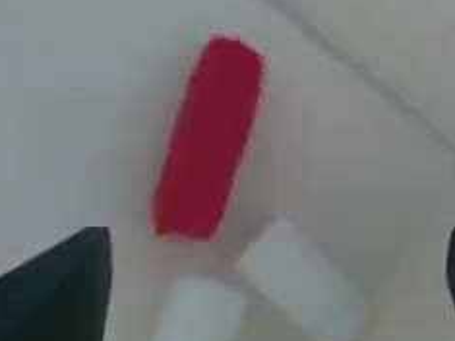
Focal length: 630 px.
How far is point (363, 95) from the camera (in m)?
0.40
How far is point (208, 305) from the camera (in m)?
0.36
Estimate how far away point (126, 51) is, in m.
0.38
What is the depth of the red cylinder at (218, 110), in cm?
35.8
